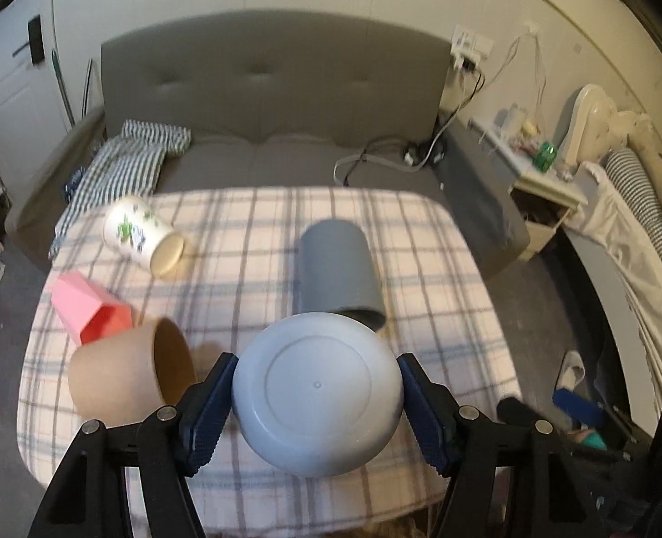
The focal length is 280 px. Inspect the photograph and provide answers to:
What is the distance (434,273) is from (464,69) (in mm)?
841

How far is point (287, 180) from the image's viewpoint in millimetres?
708

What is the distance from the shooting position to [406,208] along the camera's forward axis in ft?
1.284

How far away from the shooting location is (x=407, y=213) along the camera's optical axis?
0.386 m

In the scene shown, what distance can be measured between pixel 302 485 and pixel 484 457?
184 mm

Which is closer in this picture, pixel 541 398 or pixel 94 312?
pixel 94 312

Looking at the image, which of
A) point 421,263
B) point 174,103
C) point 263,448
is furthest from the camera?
point 174,103

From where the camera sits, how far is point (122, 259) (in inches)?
10.63

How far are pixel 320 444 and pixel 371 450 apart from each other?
0.062 ft

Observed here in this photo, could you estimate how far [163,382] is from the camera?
0.621 ft

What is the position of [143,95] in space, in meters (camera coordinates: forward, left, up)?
(0.624, 0.593, 0.579)

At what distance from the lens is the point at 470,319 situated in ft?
0.971

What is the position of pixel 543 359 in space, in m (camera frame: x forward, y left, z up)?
(0.845, -0.861, -0.345)

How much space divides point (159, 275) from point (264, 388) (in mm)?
245

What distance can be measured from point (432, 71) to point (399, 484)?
0.988 metres

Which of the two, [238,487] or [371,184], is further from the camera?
[371,184]

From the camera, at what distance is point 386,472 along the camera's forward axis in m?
0.188

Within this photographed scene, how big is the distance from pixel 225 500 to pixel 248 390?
16.4 centimetres

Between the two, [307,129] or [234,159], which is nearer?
[234,159]

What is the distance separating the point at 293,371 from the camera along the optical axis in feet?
0.308

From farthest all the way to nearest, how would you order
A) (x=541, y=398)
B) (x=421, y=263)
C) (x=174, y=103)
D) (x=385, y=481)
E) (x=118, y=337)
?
(x=541, y=398)
(x=174, y=103)
(x=421, y=263)
(x=385, y=481)
(x=118, y=337)

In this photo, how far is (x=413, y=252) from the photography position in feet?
1.124

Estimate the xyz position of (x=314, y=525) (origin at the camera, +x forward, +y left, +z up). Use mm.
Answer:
(152, 10, -202)
